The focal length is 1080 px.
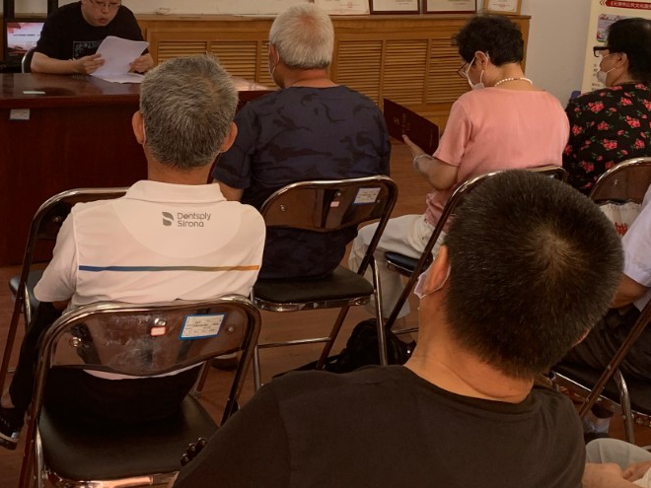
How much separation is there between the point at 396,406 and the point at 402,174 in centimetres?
515

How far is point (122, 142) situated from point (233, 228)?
2.46 metres

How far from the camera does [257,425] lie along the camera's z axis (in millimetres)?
1210

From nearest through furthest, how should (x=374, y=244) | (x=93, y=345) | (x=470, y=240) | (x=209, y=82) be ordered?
(x=470, y=240)
(x=93, y=345)
(x=209, y=82)
(x=374, y=244)

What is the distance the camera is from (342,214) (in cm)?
289

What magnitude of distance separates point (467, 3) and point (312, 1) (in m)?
1.24

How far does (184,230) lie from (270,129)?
100 centimetres

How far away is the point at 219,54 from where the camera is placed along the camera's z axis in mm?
6558

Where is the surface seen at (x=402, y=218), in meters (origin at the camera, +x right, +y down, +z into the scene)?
(0.25, -0.09, 3.62)

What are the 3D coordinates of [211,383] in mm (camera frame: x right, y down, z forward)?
(-367, 442, 3454)

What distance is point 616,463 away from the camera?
6.28ft

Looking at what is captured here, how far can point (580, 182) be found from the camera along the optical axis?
3.59 m

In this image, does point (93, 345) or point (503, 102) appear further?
point (503, 102)

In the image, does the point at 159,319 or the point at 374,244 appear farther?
the point at 374,244

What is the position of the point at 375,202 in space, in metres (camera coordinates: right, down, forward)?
(0.13, -0.11, 2.93)

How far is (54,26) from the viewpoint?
16.2 ft

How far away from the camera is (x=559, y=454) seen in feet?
4.37

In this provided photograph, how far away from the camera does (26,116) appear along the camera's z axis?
4.17 metres

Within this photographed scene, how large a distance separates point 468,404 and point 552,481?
0.15 metres

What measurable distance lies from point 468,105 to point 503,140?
0.15 m

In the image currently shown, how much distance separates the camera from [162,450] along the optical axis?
2.06 meters

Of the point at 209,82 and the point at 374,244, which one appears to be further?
the point at 374,244

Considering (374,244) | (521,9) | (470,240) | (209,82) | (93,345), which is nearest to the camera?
(470,240)
